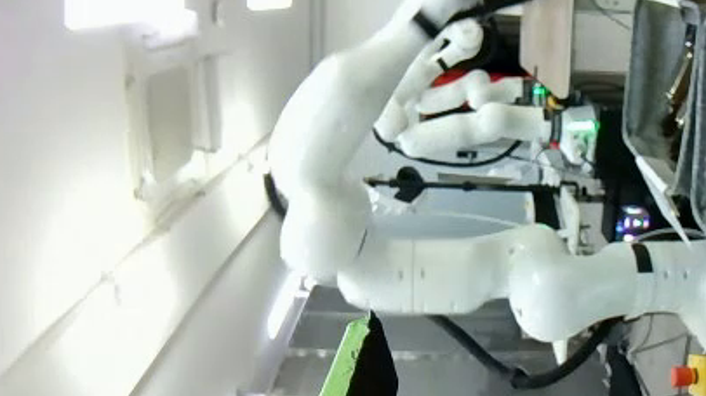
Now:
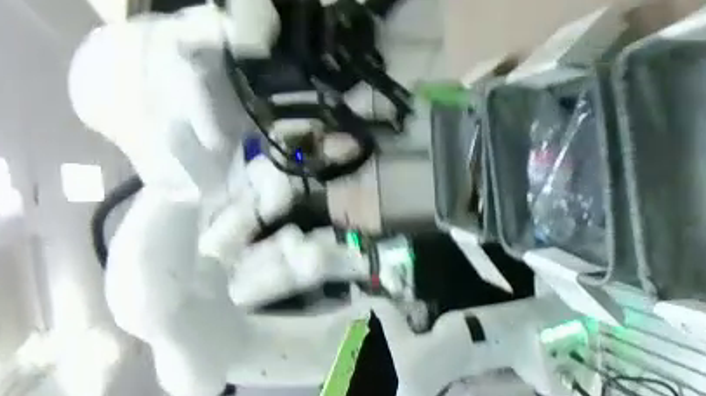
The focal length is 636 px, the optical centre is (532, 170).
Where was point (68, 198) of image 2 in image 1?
[252, 11]
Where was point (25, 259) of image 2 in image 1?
[197, 79]
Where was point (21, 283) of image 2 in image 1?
[190, 103]
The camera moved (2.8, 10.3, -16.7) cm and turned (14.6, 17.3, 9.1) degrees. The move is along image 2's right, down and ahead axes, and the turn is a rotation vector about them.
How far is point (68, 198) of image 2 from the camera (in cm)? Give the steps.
Same point in image 1: (252, 11)
Lens distortion: too large to triangulate
Estimated depth ≈ 325.1 cm
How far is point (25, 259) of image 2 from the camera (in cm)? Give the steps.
Same point in image 1: (197, 79)
Lens distortion: too large to triangulate
Estimated depth ≈ 247.6 cm
